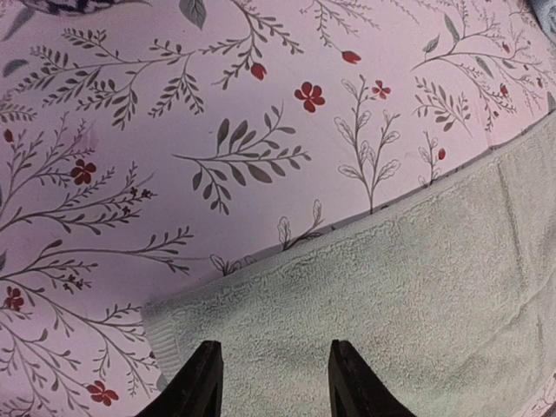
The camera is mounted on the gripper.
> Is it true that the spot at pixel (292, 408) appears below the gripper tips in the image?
yes
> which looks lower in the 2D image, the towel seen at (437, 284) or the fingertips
the fingertips
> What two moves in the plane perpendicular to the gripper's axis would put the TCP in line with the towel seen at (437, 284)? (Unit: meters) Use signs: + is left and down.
(-0.100, 0.027)
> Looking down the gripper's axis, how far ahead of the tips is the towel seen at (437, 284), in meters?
0.062
